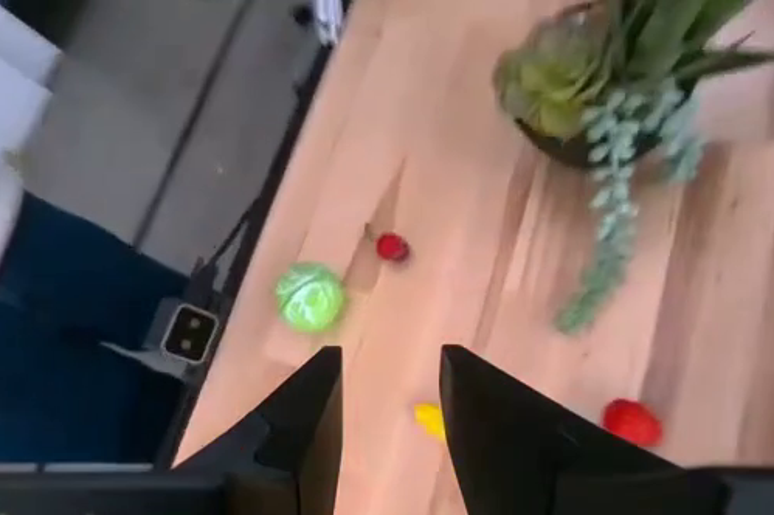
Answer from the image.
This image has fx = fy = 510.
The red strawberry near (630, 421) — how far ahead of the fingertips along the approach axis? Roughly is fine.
Around 113 millimetres to go.

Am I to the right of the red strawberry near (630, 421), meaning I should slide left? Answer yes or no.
no

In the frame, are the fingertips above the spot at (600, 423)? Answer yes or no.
Yes.

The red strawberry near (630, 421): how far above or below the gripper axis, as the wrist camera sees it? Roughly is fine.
98 millimetres down in the wrist view.

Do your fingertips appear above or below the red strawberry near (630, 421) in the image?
The fingertips appear above the red strawberry near (630, 421) in the image.

